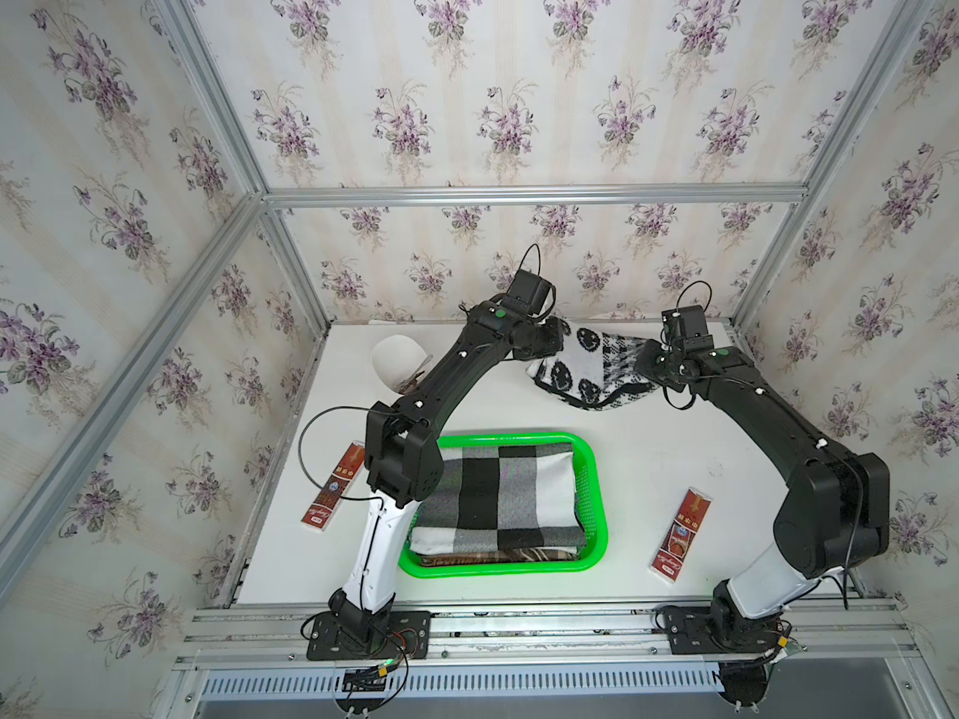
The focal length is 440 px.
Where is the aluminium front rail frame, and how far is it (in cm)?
(861, 649), 74.4 cm
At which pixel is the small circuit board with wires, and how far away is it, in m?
(373, 679), 0.727 m
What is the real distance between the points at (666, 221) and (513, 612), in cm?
90.9
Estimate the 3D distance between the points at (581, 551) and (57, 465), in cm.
75.4
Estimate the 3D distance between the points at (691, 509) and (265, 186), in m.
1.120
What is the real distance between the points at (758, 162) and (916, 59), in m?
0.267
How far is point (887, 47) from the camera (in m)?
0.758
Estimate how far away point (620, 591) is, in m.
0.808
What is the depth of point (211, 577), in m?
0.815
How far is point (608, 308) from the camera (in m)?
1.240
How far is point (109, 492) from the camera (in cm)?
62.2
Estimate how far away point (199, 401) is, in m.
0.802
